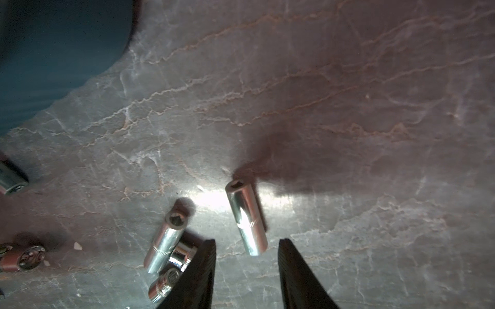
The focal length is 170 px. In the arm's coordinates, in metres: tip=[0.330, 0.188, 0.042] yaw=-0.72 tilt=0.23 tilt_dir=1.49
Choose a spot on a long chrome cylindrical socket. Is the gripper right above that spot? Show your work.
Long chrome cylindrical socket: at (241, 196)
Where the gripper would land: (249, 225)
Offset right in the image ≈ -0.005 m
Offset up in the image ≈ 0.019 m
Image right, in the arm's axes = (cos(yaw), sin(yaw)) = (cos(-0.72), sin(-0.72)) = (0.752, -0.659)
Image up, in the arm's axes = (-sin(yaw), cos(yaw)) = (0.659, 0.752)
Move = offset right · image right + offset up · image up = -0.005 · (0.752, -0.659) + 0.019 · (0.659, 0.752) = (0.009, 0.018) m
Target = tip + move = (0.330, 0.188) + (0.009, 0.018) = (0.339, 0.206) m
Length of the move = √(0.009² + 0.018²) = 0.02012 m
Lined up (within 0.02 m)? 0.02012 ≥ 0.02, so no
